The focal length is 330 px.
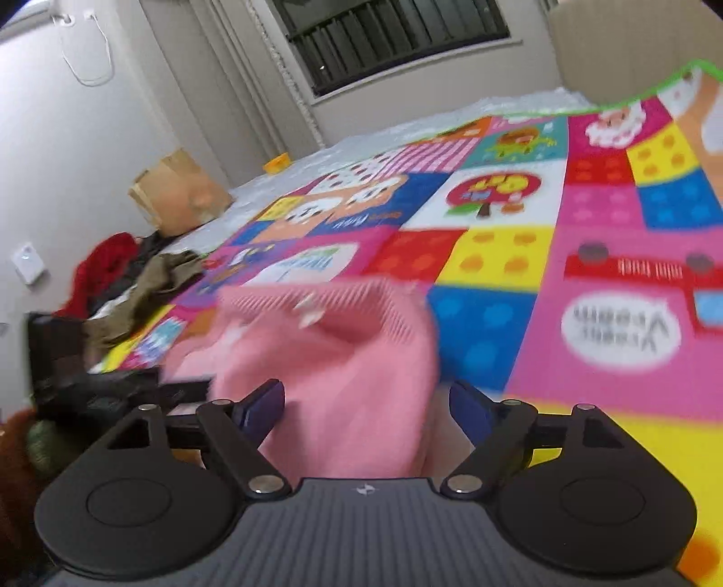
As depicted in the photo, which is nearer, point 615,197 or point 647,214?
point 647,214

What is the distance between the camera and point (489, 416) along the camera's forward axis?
9.7 centimetres

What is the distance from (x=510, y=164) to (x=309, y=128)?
77.28 inches

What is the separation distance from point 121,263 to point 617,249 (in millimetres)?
1458

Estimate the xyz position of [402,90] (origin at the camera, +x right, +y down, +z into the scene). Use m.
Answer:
(0.232, -1.342, 1.768)

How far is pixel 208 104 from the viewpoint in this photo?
1.796m

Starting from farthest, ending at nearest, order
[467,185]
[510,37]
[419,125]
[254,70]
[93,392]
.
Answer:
[254,70], [510,37], [419,125], [467,185], [93,392]

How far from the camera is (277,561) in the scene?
0.120 feet

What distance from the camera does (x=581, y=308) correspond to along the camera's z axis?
205 millimetres

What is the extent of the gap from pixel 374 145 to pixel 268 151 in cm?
159.8

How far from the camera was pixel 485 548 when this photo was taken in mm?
39

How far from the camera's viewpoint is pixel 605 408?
145mm

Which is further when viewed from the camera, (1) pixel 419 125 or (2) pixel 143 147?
(2) pixel 143 147

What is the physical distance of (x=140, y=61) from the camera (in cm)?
127.3

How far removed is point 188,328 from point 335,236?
0.240 metres

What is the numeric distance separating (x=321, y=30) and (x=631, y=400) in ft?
8.256

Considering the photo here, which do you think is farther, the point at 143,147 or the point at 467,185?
the point at 143,147

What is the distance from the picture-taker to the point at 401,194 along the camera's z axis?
500mm

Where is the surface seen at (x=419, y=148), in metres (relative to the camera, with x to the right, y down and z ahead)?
(0.120, -0.353, 0.687)

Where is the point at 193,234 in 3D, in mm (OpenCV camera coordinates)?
(-620, -265, 1090)

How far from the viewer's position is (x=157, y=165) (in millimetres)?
986

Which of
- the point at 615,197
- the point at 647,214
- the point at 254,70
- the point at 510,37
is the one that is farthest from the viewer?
the point at 254,70

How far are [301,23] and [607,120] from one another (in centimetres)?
225.0
